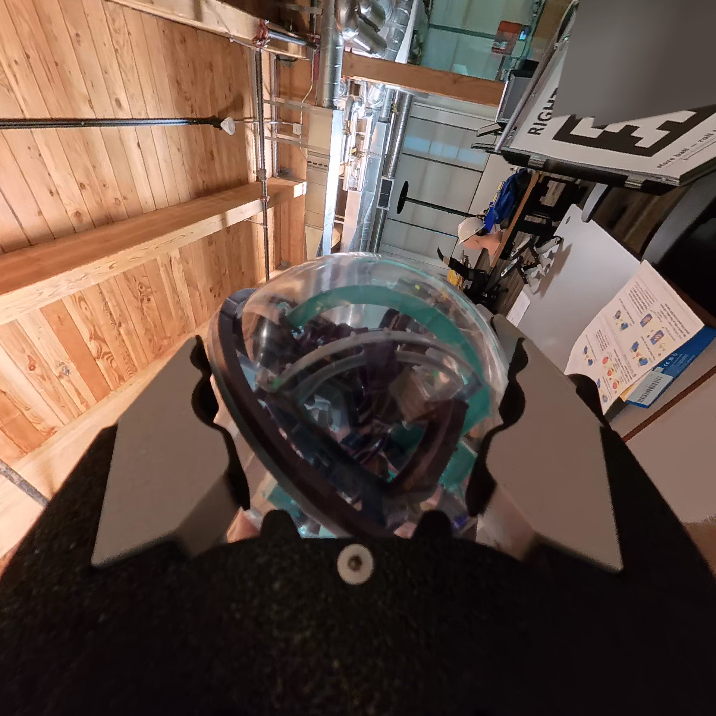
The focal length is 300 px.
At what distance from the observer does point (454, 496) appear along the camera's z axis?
4.58 inches

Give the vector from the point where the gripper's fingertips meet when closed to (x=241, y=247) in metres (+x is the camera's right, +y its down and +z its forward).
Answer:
(-1.403, -1.325, 3.475)

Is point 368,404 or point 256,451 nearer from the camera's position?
point 256,451

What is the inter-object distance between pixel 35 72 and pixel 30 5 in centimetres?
26.2

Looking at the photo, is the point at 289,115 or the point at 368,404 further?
the point at 289,115

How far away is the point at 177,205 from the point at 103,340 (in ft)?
4.143

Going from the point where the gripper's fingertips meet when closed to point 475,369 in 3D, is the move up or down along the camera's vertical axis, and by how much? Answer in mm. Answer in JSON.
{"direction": "down", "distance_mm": 20}

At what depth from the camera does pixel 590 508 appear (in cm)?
6.2

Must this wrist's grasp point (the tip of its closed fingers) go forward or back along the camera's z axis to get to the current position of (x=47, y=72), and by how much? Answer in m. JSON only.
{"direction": "forward", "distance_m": 1.416}

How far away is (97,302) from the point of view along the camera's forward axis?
2.185m

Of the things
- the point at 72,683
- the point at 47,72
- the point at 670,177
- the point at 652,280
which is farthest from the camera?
the point at 47,72

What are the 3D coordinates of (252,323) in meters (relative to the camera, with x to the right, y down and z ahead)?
(-0.045, -0.015, 0.127)

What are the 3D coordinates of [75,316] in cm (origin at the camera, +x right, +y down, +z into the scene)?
(-195.3, -28.5, 207.5)

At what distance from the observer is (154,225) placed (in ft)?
7.188

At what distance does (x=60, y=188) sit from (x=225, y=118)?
164.7cm

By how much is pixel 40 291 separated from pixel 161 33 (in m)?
1.942

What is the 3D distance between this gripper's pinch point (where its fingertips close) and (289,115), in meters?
4.413

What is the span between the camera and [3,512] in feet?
5.964

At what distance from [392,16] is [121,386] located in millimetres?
5025

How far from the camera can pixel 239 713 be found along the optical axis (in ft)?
0.121

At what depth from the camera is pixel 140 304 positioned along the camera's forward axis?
2543 mm

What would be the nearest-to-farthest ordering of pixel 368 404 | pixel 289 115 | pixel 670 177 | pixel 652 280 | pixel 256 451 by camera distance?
1. pixel 256 451
2. pixel 368 404
3. pixel 670 177
4. pixel 652 280
5. pixel 289 115

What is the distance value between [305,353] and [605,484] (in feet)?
0.334

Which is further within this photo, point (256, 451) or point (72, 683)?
point (256, 451)

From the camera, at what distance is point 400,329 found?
130 millimetres

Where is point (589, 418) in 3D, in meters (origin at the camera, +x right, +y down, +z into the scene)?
(0.065, 0.017, 0.084)

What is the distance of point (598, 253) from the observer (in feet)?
3.420
